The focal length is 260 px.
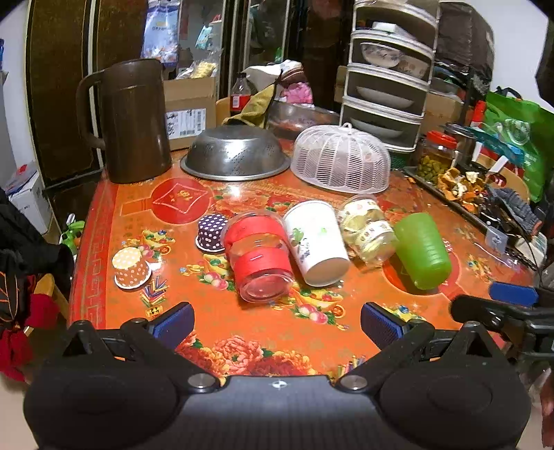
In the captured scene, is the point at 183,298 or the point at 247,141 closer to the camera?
the point at 183,298

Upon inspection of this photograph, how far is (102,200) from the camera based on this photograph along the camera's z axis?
41.8 centimetres

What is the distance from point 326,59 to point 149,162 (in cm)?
119.3

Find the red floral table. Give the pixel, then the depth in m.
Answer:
[242, 332], 0.244 m

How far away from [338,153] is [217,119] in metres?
0.401

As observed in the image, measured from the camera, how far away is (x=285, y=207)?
1.425 feet

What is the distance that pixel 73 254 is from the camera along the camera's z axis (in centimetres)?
86.1

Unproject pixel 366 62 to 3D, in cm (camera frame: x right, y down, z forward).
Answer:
(23.1, -46.9, 51.1)

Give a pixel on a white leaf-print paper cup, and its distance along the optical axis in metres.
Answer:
(317, 242), 0.270 metres

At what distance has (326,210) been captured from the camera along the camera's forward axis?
0.978ft

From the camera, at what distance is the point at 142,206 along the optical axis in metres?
0.406

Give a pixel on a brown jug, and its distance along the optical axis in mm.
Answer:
(133, 121), 416 mm

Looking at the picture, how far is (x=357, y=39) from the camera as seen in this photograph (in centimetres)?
48.4

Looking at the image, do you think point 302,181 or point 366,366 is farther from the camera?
point 302,181

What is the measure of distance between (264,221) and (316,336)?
12.9cm

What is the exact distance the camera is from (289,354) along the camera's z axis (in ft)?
0.753

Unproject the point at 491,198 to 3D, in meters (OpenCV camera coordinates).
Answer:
(0.496, -0.108, 0.435)

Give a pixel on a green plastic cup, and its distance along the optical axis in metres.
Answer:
(422, 251), 0.279 metres

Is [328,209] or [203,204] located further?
[203,204]

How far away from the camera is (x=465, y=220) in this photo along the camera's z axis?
18.59 inches

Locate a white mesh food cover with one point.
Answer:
(341, 159)

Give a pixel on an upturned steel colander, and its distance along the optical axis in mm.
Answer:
(235,154), 494 mm

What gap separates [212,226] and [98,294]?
6.72 inches
